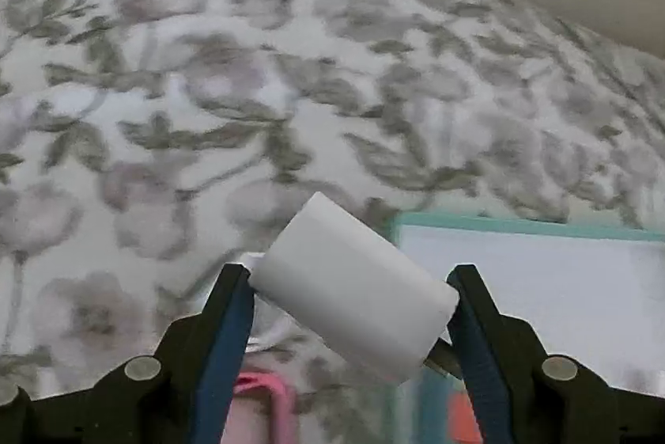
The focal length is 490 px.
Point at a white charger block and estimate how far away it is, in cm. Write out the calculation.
Position in the image: (336, 275)
Edges: (278, 236), (431, 347)
Size in the image = sqrt((431 - 278)^2 + (347 - 236)^2) = 189 px
Physical size: about 4.1 cm
Distance from the camera = focal length * physical size / size in the image = 490 * 4.1 / 189 = 10.6 cm
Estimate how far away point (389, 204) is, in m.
0.30
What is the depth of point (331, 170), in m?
0.30
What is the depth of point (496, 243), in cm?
29.9
